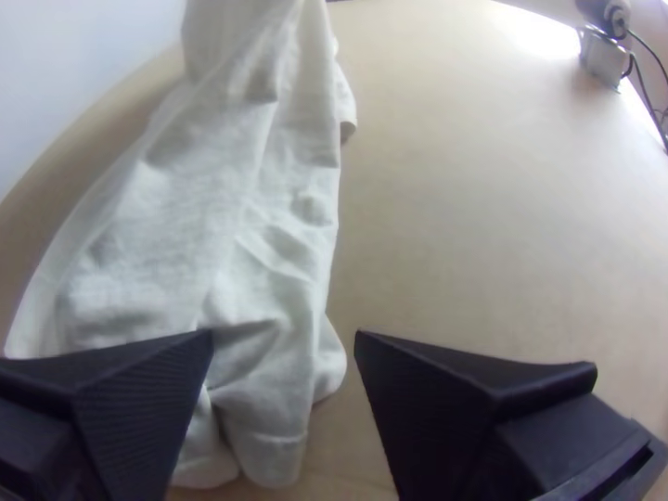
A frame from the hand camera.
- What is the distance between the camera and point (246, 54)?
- 5.4 inches
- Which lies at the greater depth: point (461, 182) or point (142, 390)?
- point (461, 182)
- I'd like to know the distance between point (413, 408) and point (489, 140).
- 7.8 inches
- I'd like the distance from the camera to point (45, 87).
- 12.7 inches
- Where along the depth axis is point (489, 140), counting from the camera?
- 7.9 inches
